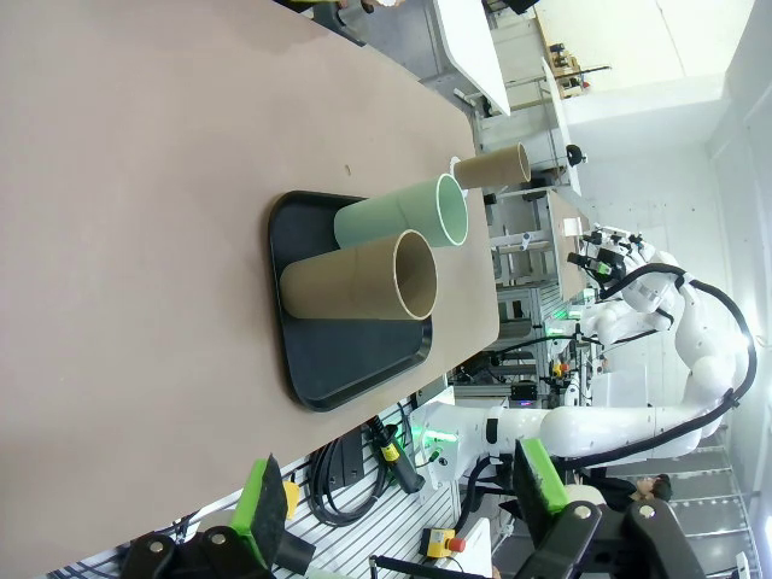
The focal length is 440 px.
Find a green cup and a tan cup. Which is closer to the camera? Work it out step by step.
Green cup: pixel (430, 208), depth ~ 47.7 cm
Tan cup: pixel (381, 278), depth ~ 38.7 cm
Comparison: 38.7 < 47.7
Answer: tan cup
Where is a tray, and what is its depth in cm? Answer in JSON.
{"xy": [335, 358], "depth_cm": 54.8}
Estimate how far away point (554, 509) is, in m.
0.097
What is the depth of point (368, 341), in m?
0.607
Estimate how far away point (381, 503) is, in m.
0.847
